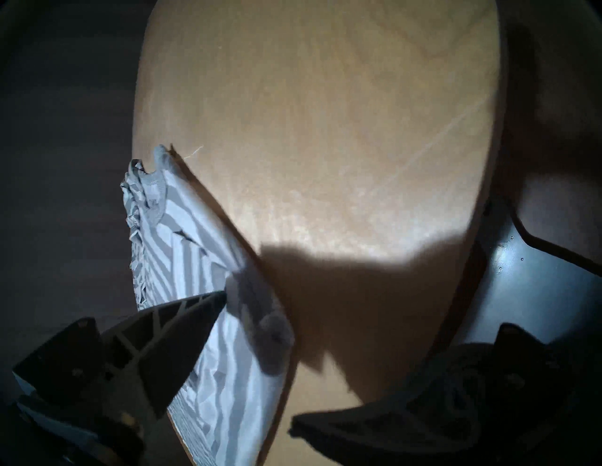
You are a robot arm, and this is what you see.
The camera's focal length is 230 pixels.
Q1. Camera distance of the spot at (151, 302) in millimetres?
A1. roughly 379mm

Q2. What distance is there between the spot at (165, 226) and the spot at (106, 215) in millimetres?
A2. roughly 920mm

Q3. Now determine: the spot at (307, 239) or the spot at (167, 41), which is farther from the camera?
A3. the spot at (167, 41)

Q4. Distance of the spot at (151, 302) relative to the spot at (181, 237) in millimetres?
A4. roughly 299mm

